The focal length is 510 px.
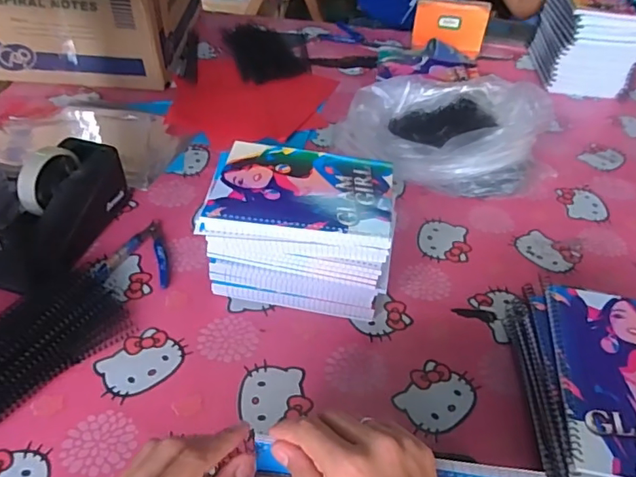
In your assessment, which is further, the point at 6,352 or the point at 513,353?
the point at 513,353

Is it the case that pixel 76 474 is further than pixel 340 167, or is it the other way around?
pixel 340 167

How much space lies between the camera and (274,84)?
103.7 cm

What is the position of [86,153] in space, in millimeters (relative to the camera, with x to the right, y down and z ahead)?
(-307, -112, 688)

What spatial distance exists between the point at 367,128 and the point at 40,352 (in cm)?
56.1

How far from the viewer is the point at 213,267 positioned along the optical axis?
0.610 meters

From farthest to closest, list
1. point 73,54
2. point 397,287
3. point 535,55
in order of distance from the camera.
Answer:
point 535,55
point 73,54
point 397,287

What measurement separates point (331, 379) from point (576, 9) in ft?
2.887

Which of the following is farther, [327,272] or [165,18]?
[165,18]

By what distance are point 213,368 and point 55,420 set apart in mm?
158

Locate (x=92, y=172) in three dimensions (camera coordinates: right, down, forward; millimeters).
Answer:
(-291, -85, 672)

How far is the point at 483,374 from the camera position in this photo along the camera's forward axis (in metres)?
0.568

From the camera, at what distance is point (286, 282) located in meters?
0.612

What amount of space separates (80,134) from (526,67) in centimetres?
100.5

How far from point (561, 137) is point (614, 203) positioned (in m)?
0.193

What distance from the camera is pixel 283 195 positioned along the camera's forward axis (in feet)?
1.866

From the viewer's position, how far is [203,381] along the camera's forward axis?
55.3 cm

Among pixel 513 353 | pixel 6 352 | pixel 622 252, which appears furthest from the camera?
pixel 622 252

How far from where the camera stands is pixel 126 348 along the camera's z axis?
22.61 inches

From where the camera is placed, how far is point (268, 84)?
1035mm

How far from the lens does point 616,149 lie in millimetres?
930

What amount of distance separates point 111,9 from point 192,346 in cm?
63.8

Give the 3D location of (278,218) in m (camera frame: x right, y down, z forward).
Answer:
(-0.042, -0.021, 0.539)
